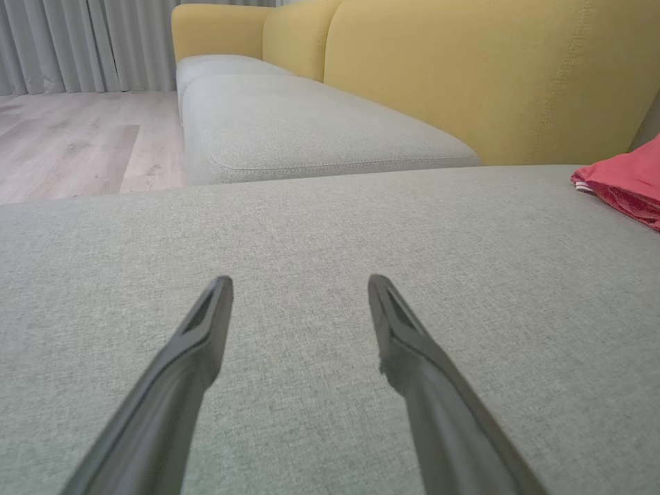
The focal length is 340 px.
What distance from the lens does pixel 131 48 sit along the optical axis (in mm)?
2864

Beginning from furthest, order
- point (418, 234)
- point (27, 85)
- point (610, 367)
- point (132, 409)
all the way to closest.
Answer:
1. point (27, 85)
2. point (418, 234)
3. point (610, 367)
4. point (132, 409)

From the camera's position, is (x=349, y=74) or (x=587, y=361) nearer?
(x=587, y=361)

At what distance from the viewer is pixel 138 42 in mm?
2865

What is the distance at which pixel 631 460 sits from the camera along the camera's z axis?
5.70 inches

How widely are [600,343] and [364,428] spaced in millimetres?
149

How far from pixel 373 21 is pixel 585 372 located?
1.233m

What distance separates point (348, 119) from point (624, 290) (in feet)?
1.952

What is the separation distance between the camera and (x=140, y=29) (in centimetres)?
282.2

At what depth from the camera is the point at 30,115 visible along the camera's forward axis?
2.052 meters

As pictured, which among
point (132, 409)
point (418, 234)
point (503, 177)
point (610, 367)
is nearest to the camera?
point (132, 409)

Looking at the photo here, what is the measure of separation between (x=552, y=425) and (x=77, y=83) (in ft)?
12.684

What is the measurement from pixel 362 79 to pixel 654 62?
2.554ft

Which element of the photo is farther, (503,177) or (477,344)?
(503,177)

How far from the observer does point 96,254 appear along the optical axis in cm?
22.2

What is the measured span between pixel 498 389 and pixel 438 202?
0.204m

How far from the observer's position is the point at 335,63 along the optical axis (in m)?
1.403

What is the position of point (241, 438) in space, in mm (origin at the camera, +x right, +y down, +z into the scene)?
(-35, 77, 131)

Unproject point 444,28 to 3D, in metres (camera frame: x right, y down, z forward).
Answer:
(0.270, -0.519, 0.835)

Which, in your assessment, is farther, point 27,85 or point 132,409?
point 27,85

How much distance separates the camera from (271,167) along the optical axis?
1.768 ft

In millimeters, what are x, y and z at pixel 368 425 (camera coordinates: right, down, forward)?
(16, 75, 142)

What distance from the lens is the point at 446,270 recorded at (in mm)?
236
